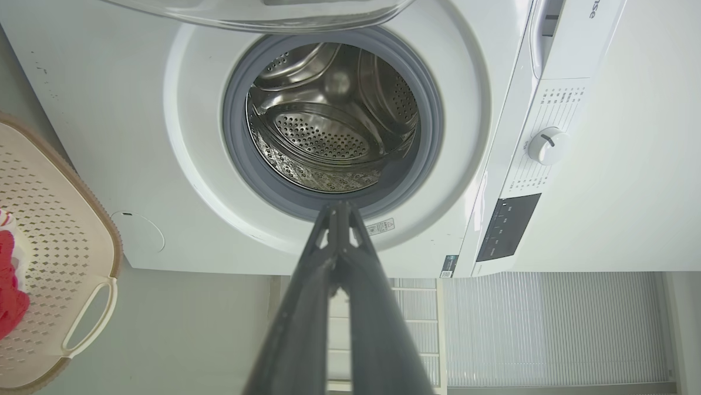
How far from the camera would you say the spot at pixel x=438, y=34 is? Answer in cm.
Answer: ~37.7 cm.
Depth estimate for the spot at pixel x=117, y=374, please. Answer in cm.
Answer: ~61.2 cm.
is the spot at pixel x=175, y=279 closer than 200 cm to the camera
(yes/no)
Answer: Yes.
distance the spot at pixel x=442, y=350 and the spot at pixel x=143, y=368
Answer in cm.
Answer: ~190.1 cm.
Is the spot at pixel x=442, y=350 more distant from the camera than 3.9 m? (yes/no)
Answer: No.
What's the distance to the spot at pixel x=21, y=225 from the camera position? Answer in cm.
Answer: ~39.9 cm.
